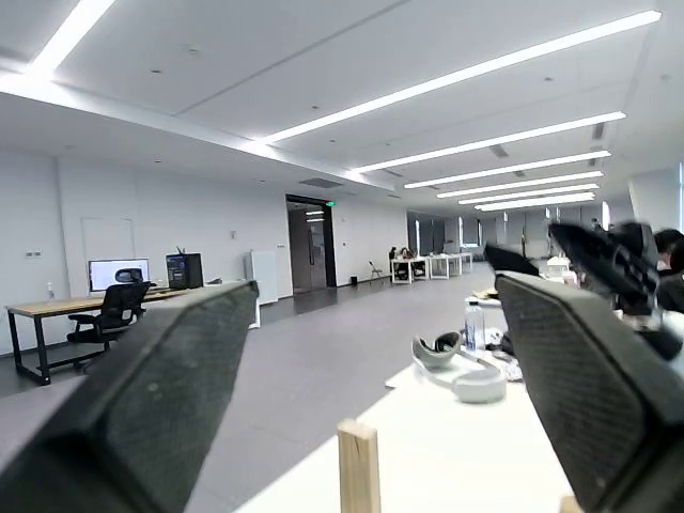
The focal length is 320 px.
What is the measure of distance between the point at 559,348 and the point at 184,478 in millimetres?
78

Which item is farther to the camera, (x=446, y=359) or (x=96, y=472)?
(x=446, y=359)

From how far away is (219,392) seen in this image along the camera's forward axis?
0.073m

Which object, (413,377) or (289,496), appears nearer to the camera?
(289,496)

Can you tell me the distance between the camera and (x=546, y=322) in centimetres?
7.0

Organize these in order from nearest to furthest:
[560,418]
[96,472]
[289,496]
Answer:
[96,472] < [560,418] < [289,496]

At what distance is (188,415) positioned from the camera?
0.063m

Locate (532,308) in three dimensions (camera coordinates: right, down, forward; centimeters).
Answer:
(4.2, 0.8, 7.6)

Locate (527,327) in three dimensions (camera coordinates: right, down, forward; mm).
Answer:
(42, 13, 78)

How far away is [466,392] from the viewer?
752mm

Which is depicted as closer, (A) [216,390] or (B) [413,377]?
(A) [216,390]

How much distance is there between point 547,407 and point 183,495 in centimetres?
7.6

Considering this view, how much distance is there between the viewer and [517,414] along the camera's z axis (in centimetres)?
68.5

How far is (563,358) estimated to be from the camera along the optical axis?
65 millimetres

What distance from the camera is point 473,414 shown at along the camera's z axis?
2.270 feet

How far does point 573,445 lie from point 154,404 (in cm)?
7.8

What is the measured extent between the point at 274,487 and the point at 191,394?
0.530 metres

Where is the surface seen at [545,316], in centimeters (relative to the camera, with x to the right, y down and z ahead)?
(4.2, 0.9, 7.1)

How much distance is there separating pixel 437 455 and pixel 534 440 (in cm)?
18.4

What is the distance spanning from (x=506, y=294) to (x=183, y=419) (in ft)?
0.270

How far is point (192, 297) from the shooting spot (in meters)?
0.069

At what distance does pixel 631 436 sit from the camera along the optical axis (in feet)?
0.161

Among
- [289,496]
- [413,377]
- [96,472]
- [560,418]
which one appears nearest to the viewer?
[96,472]
